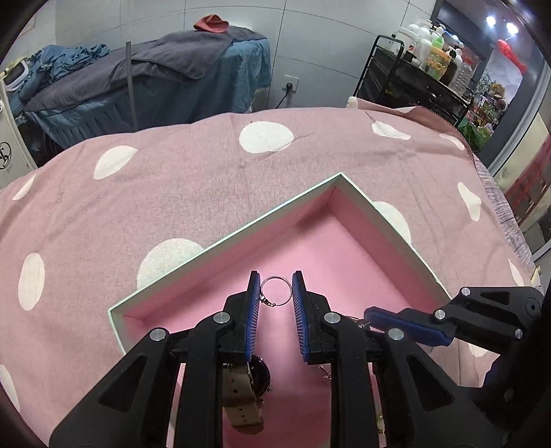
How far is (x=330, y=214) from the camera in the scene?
0.197 m

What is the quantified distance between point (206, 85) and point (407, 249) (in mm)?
676

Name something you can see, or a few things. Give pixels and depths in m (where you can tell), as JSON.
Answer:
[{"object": "box", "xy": [348, 203], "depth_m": 0.171}, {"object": "thin silver ring", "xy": [276, 291]}, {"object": "watch", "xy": [246, 396], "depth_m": 0.075}]

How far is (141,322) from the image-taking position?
12.6 centimetres

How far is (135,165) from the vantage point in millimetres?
203

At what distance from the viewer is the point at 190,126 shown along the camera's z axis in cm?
25.2

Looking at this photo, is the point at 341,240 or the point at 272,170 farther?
the point at 272,170

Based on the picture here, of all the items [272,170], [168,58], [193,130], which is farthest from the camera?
[168,58]

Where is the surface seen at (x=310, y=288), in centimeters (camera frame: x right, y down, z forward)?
(2.9, 5.3, 16.2)

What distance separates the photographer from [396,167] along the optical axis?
24.0 cm

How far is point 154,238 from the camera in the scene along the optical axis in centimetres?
16.6

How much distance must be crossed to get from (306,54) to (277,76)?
22.6cm

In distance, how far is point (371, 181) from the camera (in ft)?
0.736

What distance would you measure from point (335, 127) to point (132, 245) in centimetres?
29.1

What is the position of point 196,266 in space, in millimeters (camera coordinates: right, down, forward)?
(-50, 27, 125)

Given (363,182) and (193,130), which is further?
(193,130)

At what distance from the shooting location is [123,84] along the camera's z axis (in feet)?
1.449

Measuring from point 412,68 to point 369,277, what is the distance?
28.91 inches
